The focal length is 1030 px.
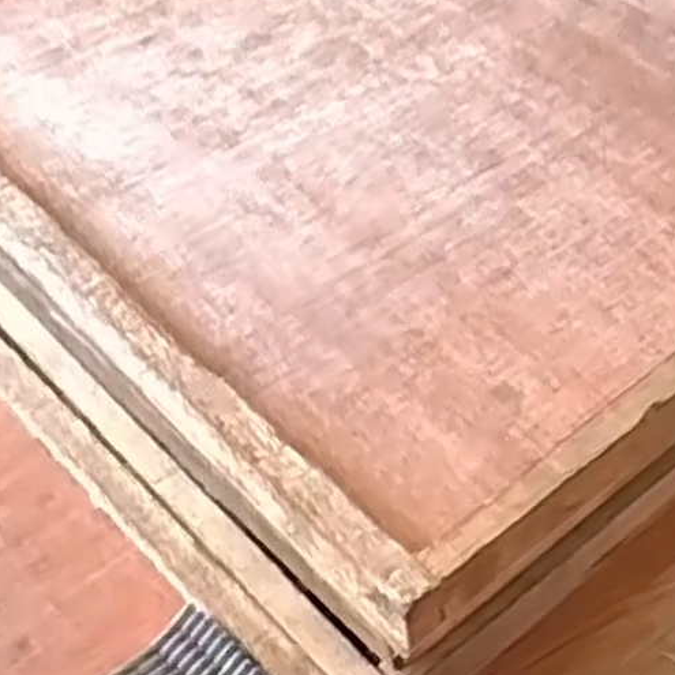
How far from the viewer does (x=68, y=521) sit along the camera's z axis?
0.356 metres

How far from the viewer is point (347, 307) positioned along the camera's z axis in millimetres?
332

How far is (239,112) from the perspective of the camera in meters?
0.408

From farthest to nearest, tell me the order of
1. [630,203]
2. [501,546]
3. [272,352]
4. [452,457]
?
[630,203], [272,352], [452,457], [501,546]

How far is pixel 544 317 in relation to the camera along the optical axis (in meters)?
0.322

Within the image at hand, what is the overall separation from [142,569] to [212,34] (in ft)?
0.742

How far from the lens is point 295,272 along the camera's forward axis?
0.346m

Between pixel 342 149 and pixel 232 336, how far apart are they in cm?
9.9

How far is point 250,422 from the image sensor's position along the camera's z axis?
27.6 centimetres

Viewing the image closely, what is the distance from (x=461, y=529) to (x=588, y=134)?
194 millimetres

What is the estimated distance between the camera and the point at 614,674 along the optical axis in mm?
305

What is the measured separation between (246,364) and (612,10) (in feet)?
0.785

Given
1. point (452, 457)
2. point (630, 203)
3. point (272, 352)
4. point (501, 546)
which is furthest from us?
point (630, 203)

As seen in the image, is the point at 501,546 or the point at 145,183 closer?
the point at 501,546

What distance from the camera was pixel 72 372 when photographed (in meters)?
0.375

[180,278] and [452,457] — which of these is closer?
[452,457]

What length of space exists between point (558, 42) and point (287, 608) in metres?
0.258

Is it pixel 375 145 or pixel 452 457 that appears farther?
pixel 375 145

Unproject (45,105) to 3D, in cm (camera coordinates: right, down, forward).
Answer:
(-10.7, -8.5, 42.3)

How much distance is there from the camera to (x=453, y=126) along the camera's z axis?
396 millimetres

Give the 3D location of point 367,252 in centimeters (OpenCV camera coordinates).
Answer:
(1.1, -2.7, 34.9)

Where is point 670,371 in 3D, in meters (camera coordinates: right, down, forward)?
(0.091, 0.009, 0.275)

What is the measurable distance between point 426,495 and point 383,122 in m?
0.174
